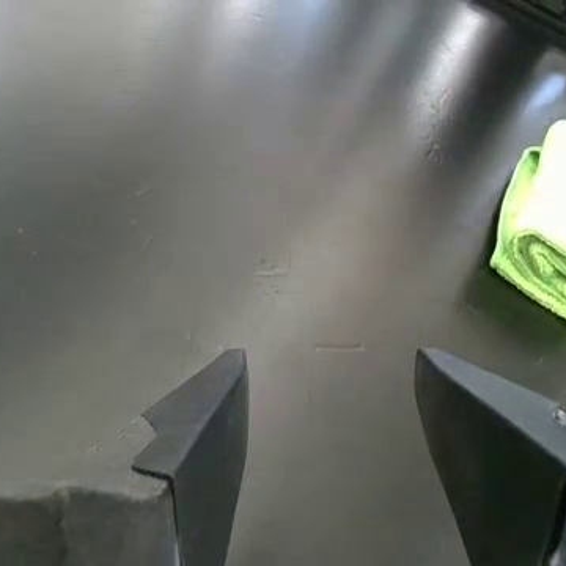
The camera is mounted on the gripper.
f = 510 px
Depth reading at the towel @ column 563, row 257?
23.5 cm.
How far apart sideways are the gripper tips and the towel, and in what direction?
12.0 cm right.
